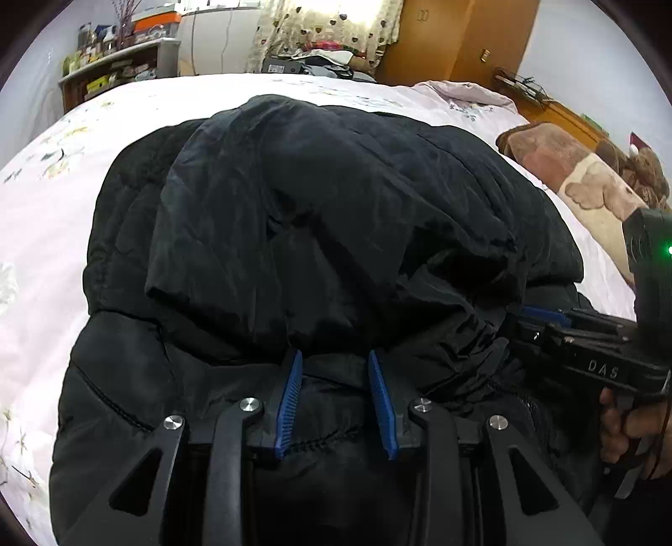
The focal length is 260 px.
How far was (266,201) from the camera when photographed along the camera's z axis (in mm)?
111

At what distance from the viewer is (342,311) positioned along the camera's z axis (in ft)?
0.35

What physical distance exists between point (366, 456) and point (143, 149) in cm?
22.5

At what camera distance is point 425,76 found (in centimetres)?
106.7

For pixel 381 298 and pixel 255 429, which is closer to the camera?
pixel 255 429

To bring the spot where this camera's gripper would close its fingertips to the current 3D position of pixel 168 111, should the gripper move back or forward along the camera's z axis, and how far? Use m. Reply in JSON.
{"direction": "forward", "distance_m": 0.184}

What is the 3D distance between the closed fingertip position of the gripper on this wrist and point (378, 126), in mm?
140

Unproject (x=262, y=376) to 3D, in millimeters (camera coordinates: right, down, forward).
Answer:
(-28, 35, 97)

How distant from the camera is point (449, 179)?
0.431 feet

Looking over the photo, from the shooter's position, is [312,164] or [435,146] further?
[435,146]

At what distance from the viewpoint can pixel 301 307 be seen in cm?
10.6

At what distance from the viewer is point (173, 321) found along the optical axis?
9.0 cm

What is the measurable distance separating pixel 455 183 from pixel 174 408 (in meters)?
0.18

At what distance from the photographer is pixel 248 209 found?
4.16 inches

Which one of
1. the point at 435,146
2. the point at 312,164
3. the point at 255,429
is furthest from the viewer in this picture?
the point at 435,146

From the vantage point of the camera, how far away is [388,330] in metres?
0.11

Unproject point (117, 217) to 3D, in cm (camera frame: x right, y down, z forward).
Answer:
(-11.5, -3.8, 10.0)

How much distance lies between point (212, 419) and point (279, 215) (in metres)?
0.09

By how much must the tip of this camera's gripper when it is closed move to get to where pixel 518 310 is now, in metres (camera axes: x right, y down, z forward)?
(0.133, -0.020, 0.019)

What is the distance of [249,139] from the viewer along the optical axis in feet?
0.39

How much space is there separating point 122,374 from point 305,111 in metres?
0.17

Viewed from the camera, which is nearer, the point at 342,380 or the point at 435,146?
the point at 342,380

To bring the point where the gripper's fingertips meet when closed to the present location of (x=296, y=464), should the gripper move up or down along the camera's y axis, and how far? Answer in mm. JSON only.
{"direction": "down", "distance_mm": 26}

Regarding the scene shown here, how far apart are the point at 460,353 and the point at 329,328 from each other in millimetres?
66

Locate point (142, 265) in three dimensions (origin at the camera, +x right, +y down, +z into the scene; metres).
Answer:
(-0.085, -0.011, 0.094)

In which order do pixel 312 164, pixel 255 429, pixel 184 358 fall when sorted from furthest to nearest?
1. pixel 312 164
2. pixel 184 358
3. pixel 255 429

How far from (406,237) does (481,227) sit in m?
0.05
